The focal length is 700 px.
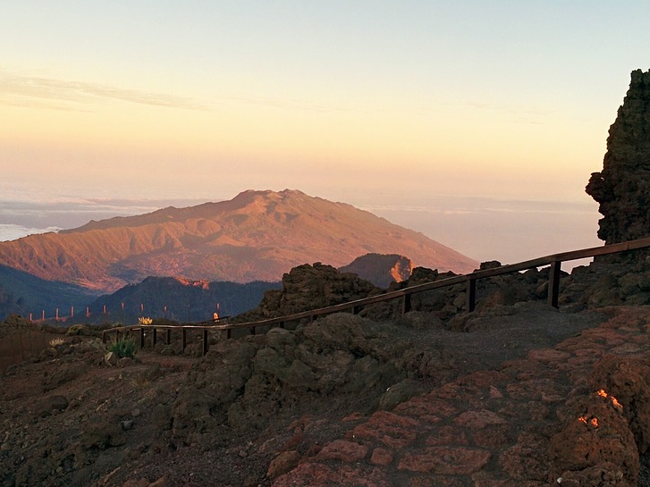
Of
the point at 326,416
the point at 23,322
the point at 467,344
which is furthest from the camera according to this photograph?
the point at 23,322

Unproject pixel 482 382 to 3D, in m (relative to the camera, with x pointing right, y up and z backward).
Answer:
(1.36, -1.20, -6.02)

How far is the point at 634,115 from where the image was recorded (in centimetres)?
1562

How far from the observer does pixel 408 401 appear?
5.85 metres

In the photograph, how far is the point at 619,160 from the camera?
1588 centimetres

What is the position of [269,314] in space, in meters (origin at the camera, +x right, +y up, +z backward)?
(-1.38, -1.79, -17.51)

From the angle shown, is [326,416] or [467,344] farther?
[467,344]

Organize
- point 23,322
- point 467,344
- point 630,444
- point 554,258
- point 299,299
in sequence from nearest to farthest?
point 630,444 → point 467,344 → point 554,258 → point 299,299 → point 23,322

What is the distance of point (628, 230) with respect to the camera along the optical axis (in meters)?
15.7

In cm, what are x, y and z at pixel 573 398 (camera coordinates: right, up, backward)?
(184, -114, -515)

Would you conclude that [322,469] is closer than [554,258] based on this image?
Yes

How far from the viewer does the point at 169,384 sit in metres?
9.41

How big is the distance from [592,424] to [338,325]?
357 cm

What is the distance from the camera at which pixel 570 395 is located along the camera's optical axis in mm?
5289

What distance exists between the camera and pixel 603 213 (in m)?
16.8

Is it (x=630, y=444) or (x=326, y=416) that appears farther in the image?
(x=326, y=416)

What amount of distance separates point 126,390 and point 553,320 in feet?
20.2

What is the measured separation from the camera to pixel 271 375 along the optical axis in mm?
7254

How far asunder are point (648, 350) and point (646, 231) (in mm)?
9547

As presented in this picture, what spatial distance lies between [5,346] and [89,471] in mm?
12467

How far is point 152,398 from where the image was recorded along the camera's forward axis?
29.8ft

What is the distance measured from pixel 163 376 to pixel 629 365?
7.34 m

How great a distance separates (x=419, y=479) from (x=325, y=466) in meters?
0.69
